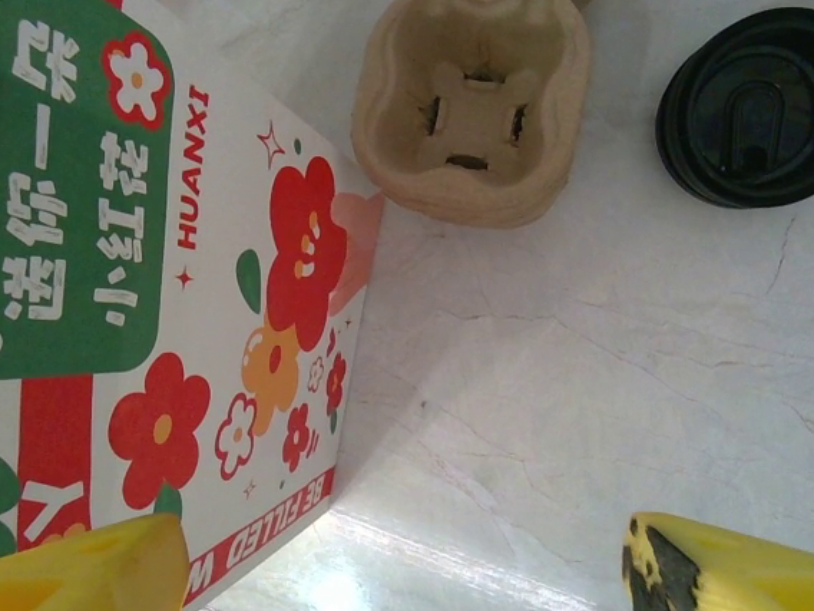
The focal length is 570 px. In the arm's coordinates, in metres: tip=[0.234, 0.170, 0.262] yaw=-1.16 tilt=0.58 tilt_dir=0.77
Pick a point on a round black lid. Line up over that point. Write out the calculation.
Round black lid: pixel (760, 106)
Going straight down, the gripper lands at: (494, 420)
Offset right in the picture ≈ 0.139 m
Offset up in the picture ≈ 0.162 m
Picture right, in the arm's axes = (cos(yaw), sin(yaw)) = (cos(-1.16), sin(-1.16)) = (0.399, -0.917)
Picture up, in the arm's axes = (-sin(yaw), cos(yaw)) = (0.917, 0.399)
Move = offset right * picture right + offset up * picture up = 0.139 * (0.399, -0.917) + 0.162 * (0.917, 0.399) = (0.204, -0.063) m
Target = tip + move = (0.234, 0.170) + (0.204, -0.063) = (0.438, 0.107) m
Length of the move = sqrt(0.204^2 + (-0.063)^2) = 0.214 m
Lined up before moving (within 0.02 m)? 0.214 >= 0.02, so no
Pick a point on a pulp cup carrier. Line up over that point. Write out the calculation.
Pulp cup carrier: pixel (473, 106)
Going straight down, the gripper lands at: (494, 420)
Offset right in the picture ≈ -0.003 m
Offset up in the picture ≈ 0.170 m
Picture right, in the arm's axes = (cos(yaw), sin(yaw)) = (cos(-1.16), sin(-1.16)) = (0.399, -0.917)
Picture up, in the arm's axes = (-sin(yaw), cos(yaw)) = (0.917, 0.399)
Move = offset right * picture right + offset up * picture up = -0.003 * (0.399, -0.917) + 0.170 * (0.917, 0.399) = (0.155, 0.071) m
Target = tip + move = (0.234, 0.170) + (0.155, 0.071) = (0.389, 0.241) m
Length of the move = sqrt(0.155^2 + 0.071^2) = 0.170 m
Lined up before moving (within 0.02 m)? 0.170 >= 0.02, so no
